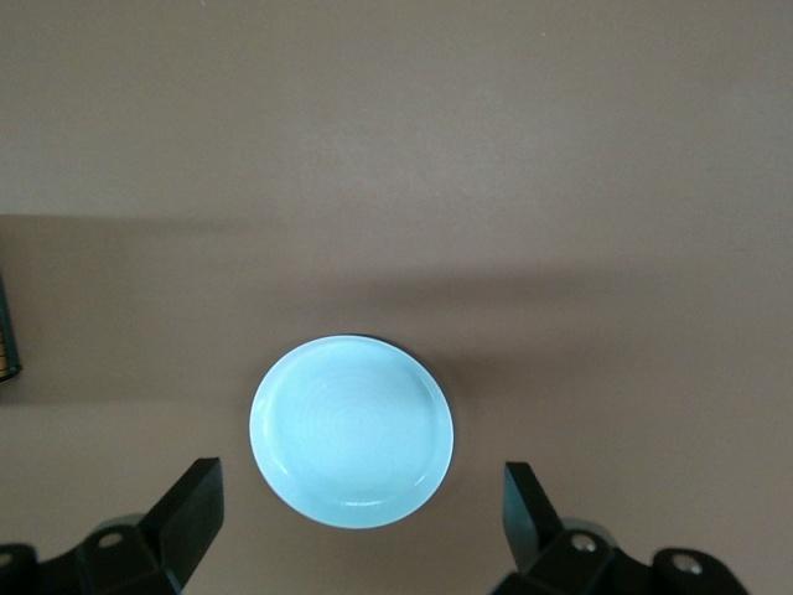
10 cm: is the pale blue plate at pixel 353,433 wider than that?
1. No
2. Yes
2.
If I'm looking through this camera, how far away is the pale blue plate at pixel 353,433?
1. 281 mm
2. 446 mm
2.
